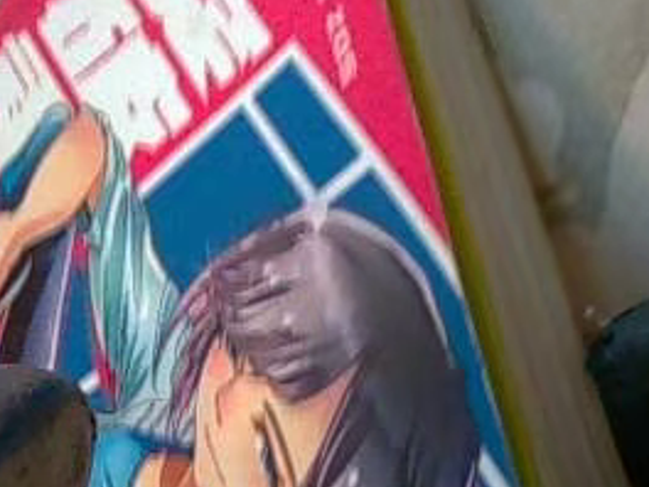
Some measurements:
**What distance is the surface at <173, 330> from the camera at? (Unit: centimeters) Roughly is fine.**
14 cm.

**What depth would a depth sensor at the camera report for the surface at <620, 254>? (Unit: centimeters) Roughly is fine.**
10 cm.

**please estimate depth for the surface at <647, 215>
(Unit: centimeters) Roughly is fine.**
10 cm.

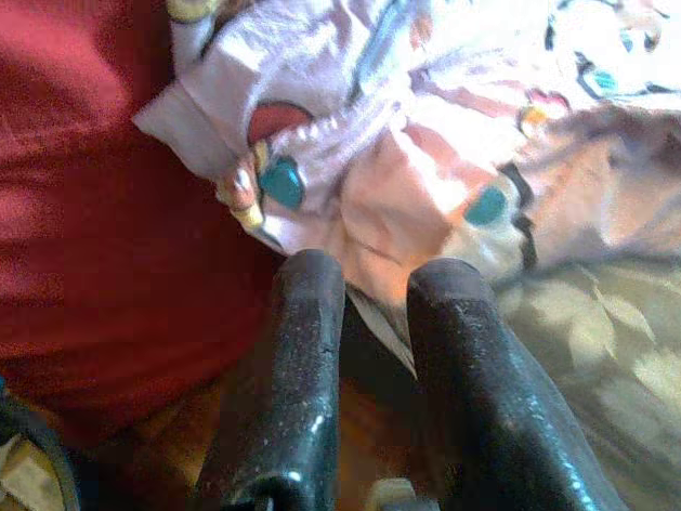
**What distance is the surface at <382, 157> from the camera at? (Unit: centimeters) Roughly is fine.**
33 cm.

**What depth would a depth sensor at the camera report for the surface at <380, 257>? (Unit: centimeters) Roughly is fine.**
32 cm.

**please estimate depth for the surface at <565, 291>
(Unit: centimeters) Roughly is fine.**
31 cm.

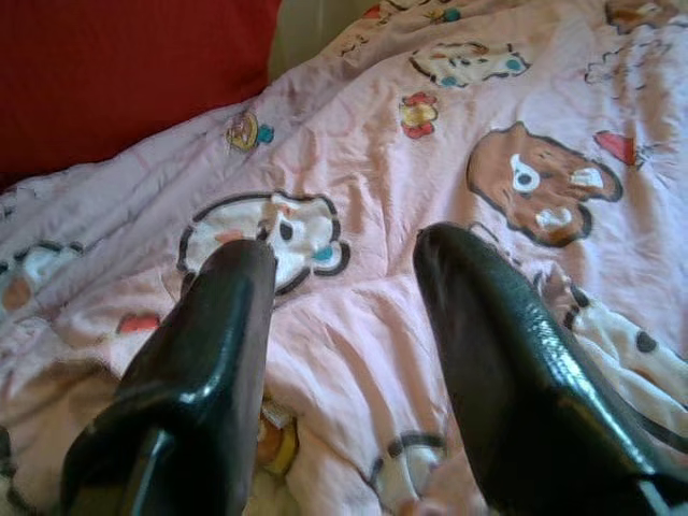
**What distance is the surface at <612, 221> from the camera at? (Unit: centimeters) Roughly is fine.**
49 cm.

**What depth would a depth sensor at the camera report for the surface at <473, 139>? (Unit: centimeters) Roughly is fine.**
61 cm.

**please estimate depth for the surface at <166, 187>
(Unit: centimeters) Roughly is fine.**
54 cm.

